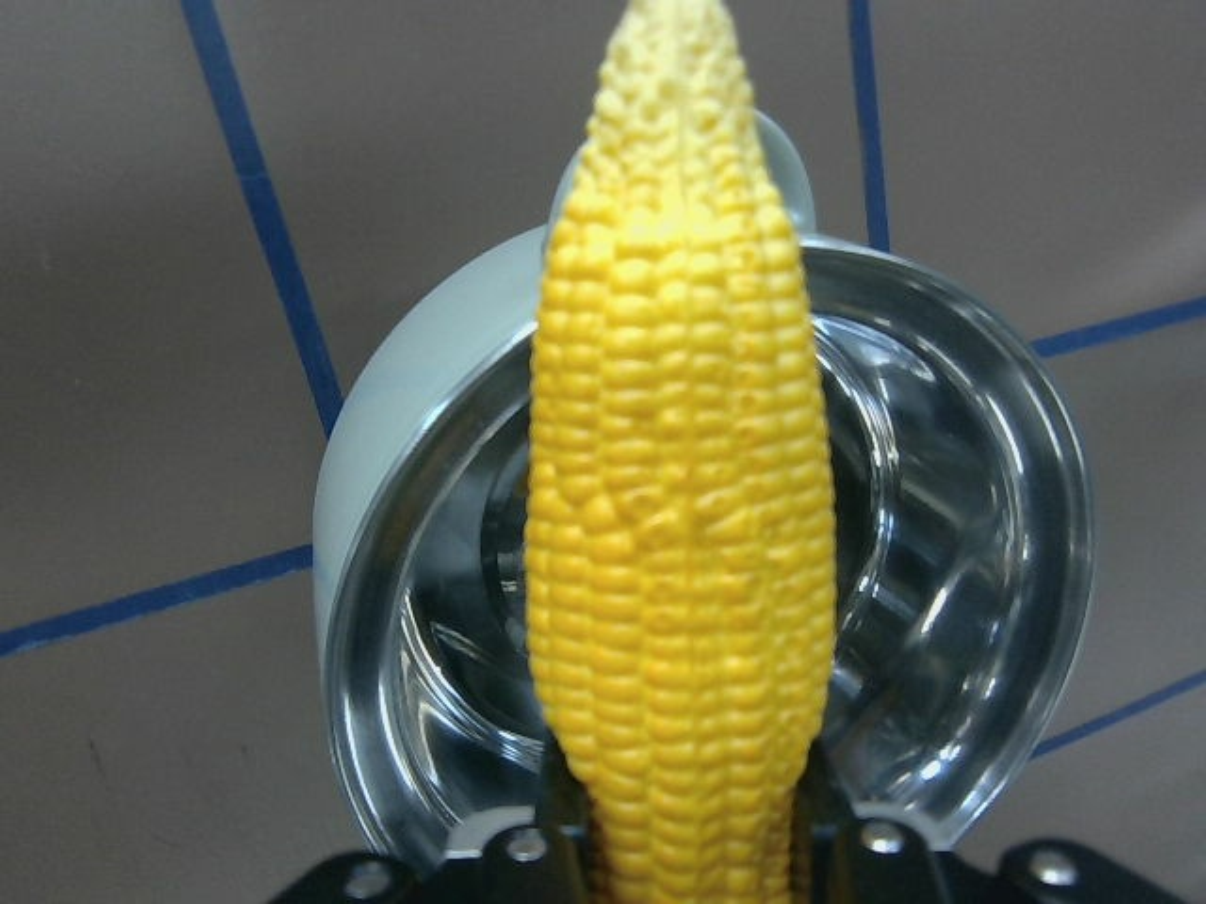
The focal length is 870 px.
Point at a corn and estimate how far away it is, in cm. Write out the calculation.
Location: (681, 554)
Edge pixels: (532, 452), (828, 452)
Size in the image = 828 - 532 = 296 px
True size ≈ 4.2 cm
Distance from the camera = focal length · true size / size in the image = 870 · 4.2 / 296 = 12.3 cm
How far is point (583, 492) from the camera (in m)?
0.120
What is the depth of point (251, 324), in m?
0.314
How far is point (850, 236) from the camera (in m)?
0.368
